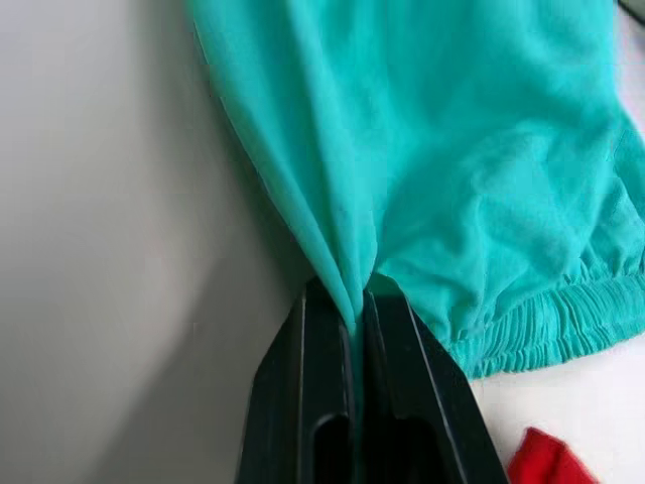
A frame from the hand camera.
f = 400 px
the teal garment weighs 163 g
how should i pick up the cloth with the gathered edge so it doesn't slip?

pinch a thick fold firmly

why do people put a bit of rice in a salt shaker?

the rice soaks up moisture so the salt doesn't clump.

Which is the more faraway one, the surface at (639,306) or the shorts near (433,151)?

surface at (639,306)

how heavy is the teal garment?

163 g

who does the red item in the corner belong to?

can't tell from the photo

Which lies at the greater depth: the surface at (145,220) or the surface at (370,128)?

surface at (370,128)

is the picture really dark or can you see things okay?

bright enough to see things fine

